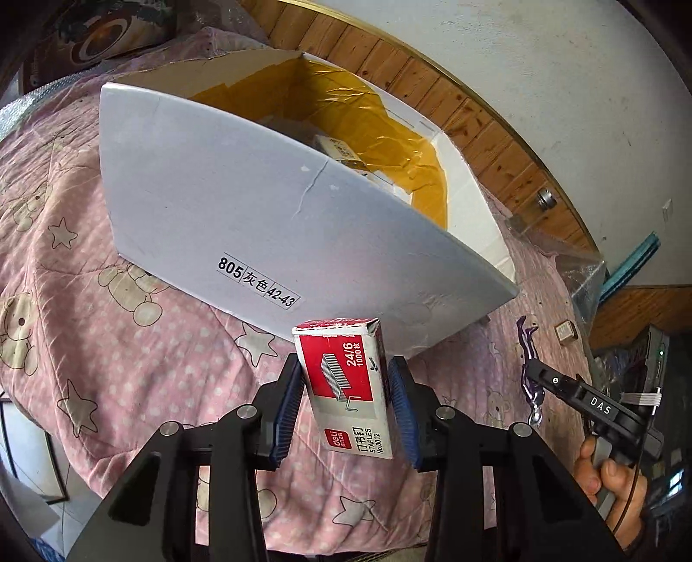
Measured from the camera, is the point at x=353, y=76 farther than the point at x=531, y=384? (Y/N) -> Y
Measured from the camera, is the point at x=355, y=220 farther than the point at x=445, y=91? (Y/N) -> N
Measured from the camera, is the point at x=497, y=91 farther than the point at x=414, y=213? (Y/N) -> Y
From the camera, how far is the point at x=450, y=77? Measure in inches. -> approximately 19.0 inches
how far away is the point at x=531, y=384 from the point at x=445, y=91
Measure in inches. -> approximately 27.7 inches
